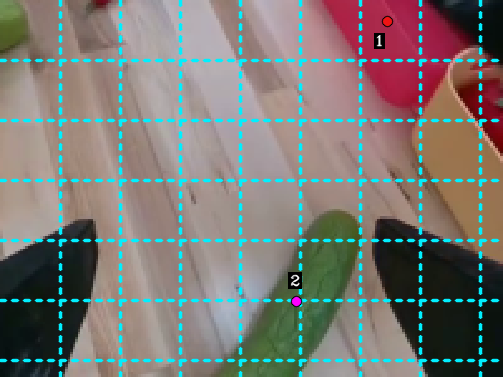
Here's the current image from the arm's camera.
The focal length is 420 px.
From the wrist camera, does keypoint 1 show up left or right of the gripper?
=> Right.
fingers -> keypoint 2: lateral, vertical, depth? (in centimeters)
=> 4.8 cm to the right, 10.7 cm down, 11.0 cm forward.
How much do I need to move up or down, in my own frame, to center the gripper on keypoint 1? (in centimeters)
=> 4.7 cm up.
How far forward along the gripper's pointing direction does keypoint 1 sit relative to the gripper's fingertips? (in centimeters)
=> ~25.4 cm.
